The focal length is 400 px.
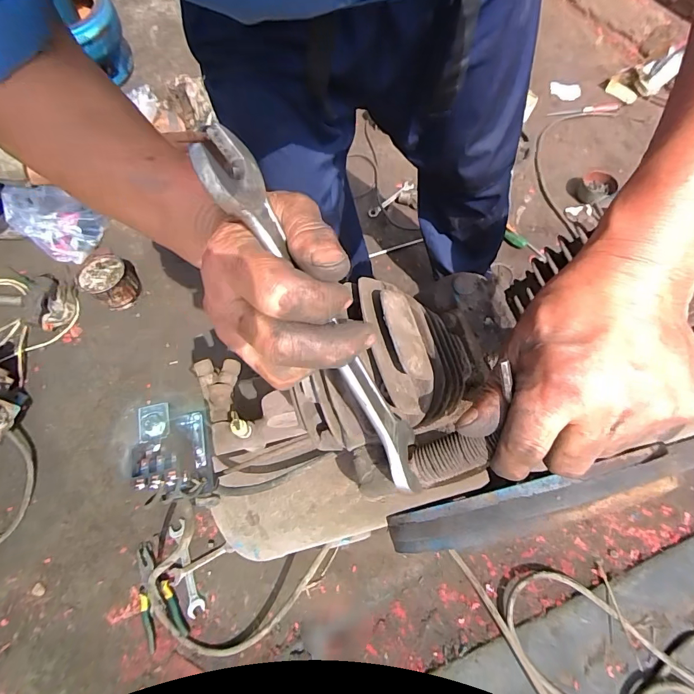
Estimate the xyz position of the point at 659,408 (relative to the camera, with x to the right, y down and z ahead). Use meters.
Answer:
(0.144, 0.028, 0.185)

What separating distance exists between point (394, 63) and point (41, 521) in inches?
45.38

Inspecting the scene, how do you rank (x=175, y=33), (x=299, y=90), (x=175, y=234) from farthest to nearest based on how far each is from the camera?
(x=175, y=33) > (x=299, y=90) > (x=175, y=234)

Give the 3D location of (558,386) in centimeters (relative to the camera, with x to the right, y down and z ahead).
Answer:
(10.0, 1.9, 18.9)

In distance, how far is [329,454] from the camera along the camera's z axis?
547 mm

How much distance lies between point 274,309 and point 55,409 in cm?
116.3

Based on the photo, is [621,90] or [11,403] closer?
[11,403]

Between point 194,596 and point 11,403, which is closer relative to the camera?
point 194,596

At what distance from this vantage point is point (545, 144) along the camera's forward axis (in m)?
1.335

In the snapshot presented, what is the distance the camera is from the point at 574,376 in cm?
18.7

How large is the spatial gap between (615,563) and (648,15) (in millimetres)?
1879

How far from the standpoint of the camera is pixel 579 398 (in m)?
0.188

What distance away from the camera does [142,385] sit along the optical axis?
105.9 cm

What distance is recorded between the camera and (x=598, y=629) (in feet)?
2.682

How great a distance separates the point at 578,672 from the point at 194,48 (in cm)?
123.2

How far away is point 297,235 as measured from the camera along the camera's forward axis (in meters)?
0.186

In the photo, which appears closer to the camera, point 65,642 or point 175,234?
point 175,234

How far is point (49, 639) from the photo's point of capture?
875mm

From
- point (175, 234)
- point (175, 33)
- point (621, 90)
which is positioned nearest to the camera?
point (175, 234)

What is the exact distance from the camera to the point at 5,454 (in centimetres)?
102.5

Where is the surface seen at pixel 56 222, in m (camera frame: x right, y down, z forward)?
(-0.851, -0.366, 1.170)

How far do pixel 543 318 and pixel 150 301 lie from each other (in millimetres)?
1169

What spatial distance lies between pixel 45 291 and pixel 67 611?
83.0 cm
